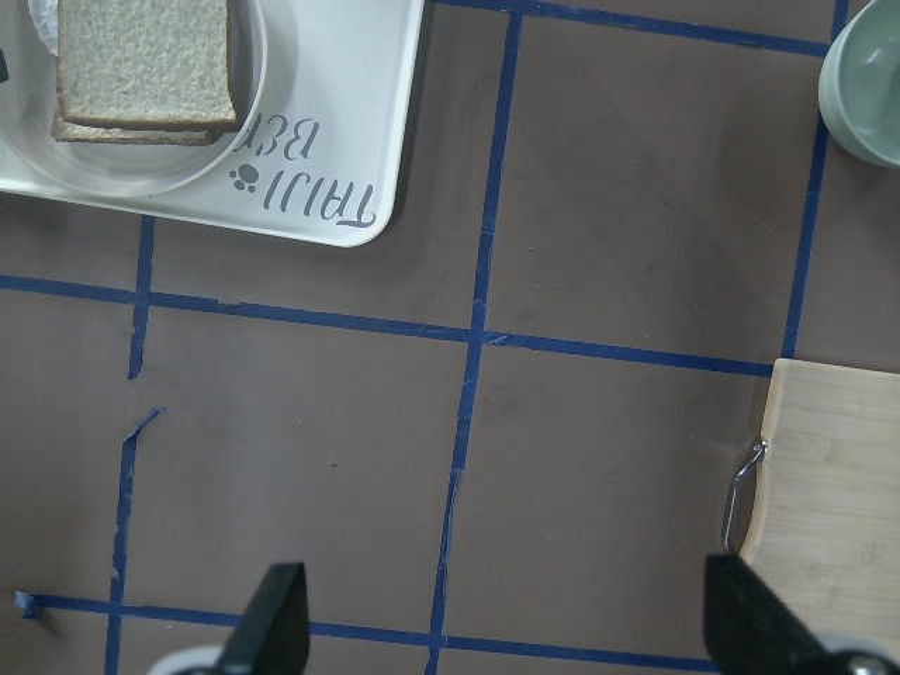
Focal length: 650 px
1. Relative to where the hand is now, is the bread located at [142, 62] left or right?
left
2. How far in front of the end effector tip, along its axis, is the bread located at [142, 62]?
roughly 277 mm
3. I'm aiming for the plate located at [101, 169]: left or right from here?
left
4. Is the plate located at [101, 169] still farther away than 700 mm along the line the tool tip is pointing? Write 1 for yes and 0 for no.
0
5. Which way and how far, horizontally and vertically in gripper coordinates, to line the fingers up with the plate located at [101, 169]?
left by 263 mm, up by 150 mm
